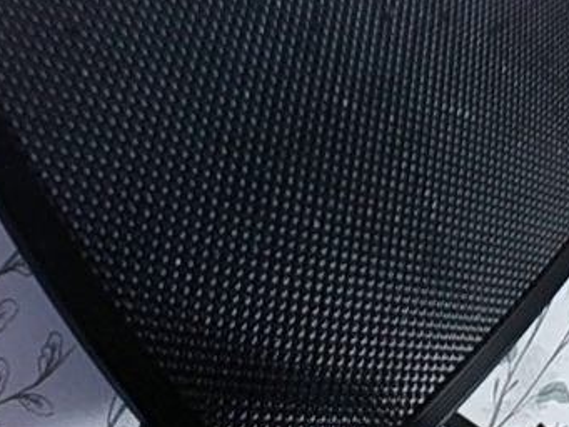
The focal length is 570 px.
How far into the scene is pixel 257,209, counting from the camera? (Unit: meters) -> It's 0.096 meters away.
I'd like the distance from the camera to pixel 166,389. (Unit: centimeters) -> Estimated at 8.6 centimeters.
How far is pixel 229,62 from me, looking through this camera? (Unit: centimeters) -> 9.5 centimeters or so.
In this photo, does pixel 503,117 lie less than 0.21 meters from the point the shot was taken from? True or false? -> true
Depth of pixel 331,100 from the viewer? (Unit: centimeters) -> Its depth is about 10.3 centimeters.
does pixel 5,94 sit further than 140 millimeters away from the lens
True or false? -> false
